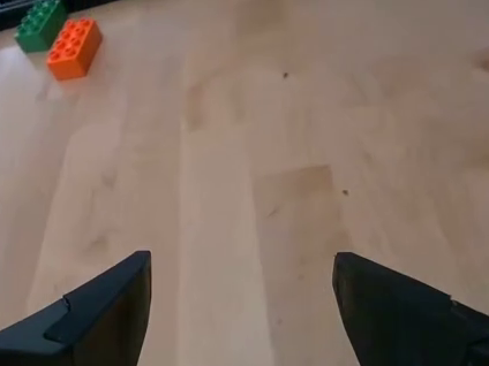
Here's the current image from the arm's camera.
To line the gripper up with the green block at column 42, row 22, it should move 18.7 cm to the left and 10.7 cm up.
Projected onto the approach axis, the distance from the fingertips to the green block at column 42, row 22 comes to 33.2 cm.
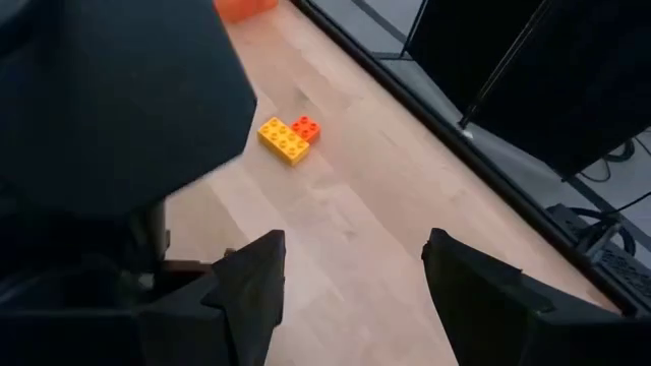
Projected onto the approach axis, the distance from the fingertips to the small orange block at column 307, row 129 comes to 33.7 cm.
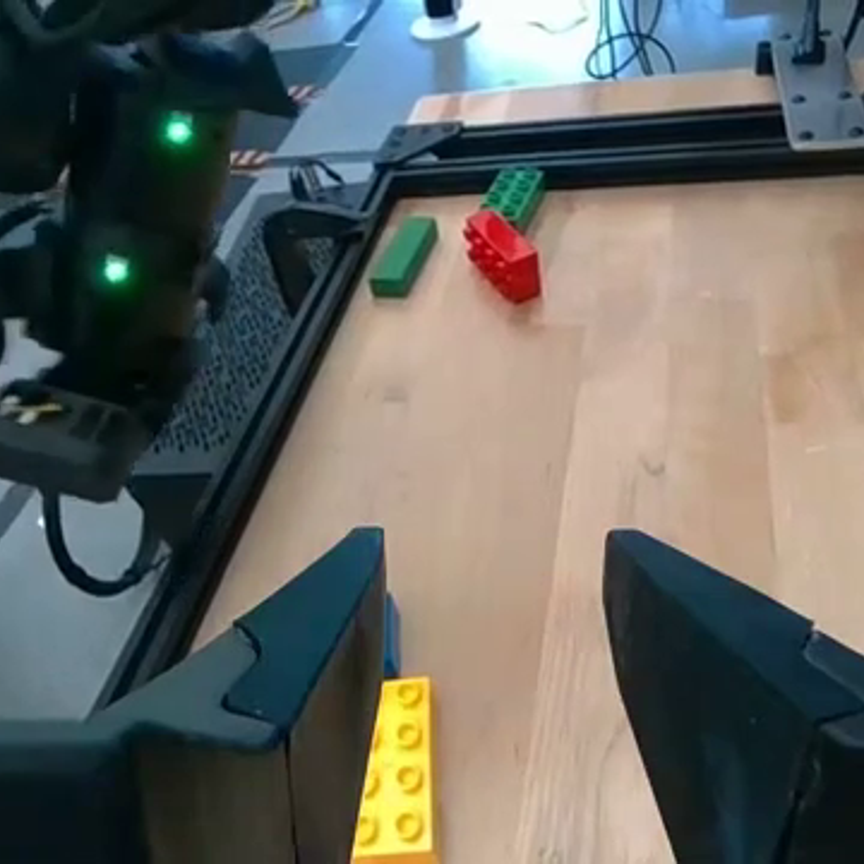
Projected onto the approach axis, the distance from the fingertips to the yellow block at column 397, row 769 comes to 12.6 cm.
